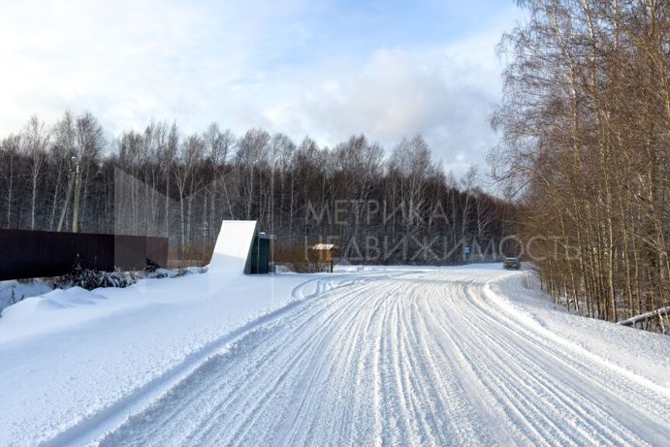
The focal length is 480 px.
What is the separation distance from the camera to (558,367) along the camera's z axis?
6.42 meters

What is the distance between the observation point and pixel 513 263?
43325mm

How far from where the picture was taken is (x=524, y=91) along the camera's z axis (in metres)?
14.8

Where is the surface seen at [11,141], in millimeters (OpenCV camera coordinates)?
(-34499, -8747, 52007)

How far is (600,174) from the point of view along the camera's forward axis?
11.2 m

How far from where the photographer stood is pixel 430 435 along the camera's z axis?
393cm

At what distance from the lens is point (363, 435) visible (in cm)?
393

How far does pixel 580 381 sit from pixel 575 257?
994 centimetres

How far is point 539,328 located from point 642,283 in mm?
3155

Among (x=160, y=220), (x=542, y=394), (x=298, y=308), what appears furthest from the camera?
(x=160, y=220)

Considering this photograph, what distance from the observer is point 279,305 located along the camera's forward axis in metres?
12.2

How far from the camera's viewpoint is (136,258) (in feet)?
71.7

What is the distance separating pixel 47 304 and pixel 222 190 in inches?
1472

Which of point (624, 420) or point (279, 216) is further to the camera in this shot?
point (279, 216)

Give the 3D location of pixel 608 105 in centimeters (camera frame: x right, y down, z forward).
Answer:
(568, -245, 981)

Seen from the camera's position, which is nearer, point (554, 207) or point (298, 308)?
point (298, 308)

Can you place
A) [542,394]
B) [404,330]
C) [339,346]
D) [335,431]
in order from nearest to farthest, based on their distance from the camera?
[335,431], [542,394], [339,346], [404,330]

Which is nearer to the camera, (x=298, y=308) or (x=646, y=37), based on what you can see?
(x=646, y=37)

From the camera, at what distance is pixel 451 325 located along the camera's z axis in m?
9.80

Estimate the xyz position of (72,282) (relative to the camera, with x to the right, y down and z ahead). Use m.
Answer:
(-9.03, 2.05, 16.65)

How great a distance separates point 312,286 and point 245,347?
1156cm

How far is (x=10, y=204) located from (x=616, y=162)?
5273cm

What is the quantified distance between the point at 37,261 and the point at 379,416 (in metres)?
16.2
